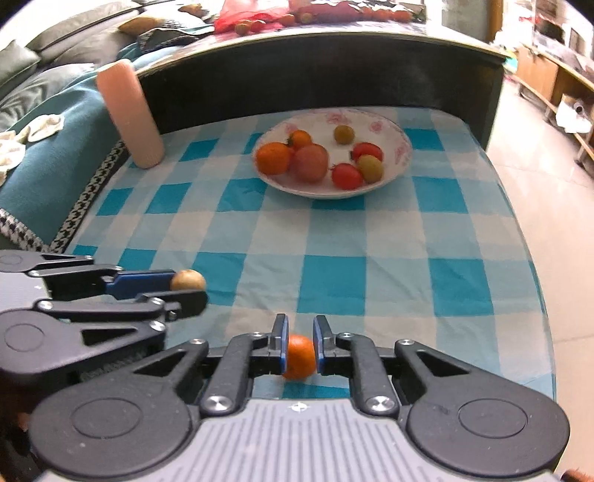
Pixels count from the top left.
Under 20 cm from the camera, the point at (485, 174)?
No

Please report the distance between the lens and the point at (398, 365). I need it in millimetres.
From where the picture was taken, the point at (398, 365) is about 83 mm away.

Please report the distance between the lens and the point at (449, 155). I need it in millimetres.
The point at (449, 155) appears at a camera distance of 303 mm.

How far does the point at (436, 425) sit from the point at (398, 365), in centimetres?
A string stretched from the point at (398, 365) to the point at (436, 425) would measure 3.8 cm.

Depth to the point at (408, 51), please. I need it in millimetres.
The point at (408, 51) is at a depth of 286 mm.

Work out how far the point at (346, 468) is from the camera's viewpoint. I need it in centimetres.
The z-distance from the camera to the point at (346, 468) is 3.8 cm.

